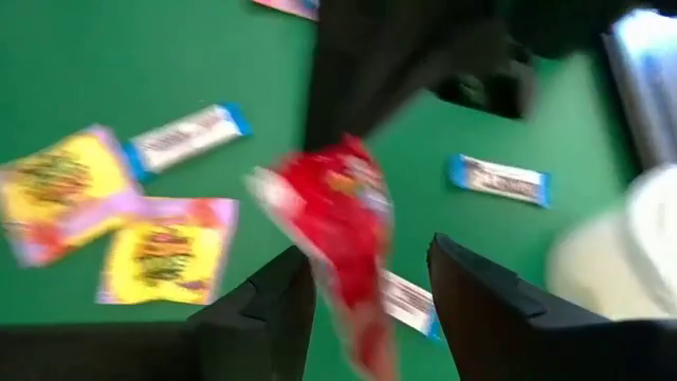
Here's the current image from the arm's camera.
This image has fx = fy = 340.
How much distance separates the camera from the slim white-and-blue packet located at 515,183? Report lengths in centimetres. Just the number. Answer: 30.9
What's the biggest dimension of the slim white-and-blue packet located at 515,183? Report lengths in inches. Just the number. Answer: 3.9
